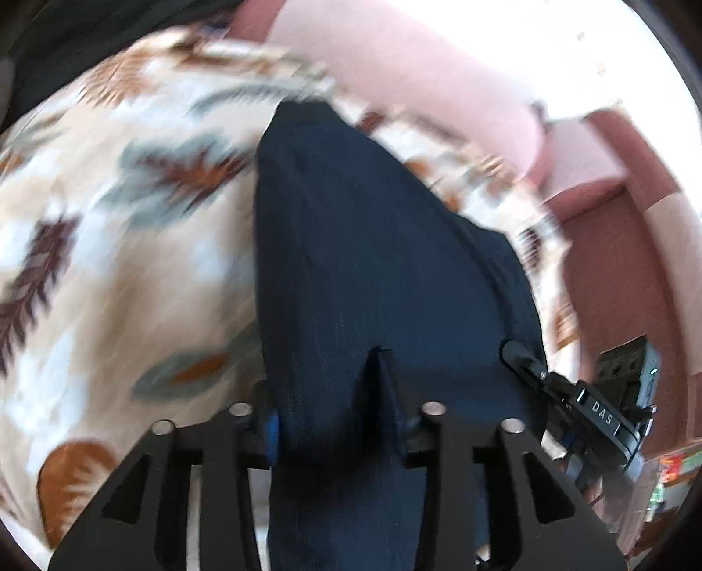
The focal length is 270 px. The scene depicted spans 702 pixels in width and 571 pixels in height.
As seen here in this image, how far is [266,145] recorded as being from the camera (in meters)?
0.185

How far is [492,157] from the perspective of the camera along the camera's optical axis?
48.7 centimetres

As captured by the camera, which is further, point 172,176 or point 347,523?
point 172,176

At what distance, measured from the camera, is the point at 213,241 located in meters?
0.178

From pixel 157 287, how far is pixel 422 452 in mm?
171

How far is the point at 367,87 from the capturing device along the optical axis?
1.301 ft

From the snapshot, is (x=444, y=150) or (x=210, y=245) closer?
(x=210, y=245)

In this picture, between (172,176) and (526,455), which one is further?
(172,176)

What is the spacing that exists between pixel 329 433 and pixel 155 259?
0.153 m

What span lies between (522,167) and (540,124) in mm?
153

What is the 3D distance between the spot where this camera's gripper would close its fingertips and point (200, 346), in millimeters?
88

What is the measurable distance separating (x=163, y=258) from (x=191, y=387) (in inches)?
3.42

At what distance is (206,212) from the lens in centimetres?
18.3

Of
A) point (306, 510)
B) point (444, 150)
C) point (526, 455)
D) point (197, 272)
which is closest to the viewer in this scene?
point (526, 455)

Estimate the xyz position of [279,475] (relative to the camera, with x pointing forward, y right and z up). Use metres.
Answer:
(0.099, -0.028, -0.083)

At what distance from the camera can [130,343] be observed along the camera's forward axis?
125mm

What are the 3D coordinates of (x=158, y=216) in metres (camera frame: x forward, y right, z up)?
(0.163, -0.136, 0.055)

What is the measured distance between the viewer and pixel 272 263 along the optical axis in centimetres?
13.8

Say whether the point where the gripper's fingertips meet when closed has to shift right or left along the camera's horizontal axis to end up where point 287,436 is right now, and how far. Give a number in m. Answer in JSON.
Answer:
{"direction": "left", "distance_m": 0.022}

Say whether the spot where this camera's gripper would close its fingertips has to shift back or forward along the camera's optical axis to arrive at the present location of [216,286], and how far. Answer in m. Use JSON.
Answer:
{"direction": "forward", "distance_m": 0.037}

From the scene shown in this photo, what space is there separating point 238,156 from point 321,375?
0.697ft

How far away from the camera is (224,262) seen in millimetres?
176

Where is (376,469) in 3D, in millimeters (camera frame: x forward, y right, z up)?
(110, 17, -86)

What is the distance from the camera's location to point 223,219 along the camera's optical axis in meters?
0.188

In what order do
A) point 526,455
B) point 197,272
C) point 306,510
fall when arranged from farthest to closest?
point 197,272 → point 306,510 → point 526,455

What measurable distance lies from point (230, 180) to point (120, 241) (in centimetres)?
10.6

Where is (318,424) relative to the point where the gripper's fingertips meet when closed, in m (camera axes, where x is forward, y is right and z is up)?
(-0.023, -0.010, -0.023)
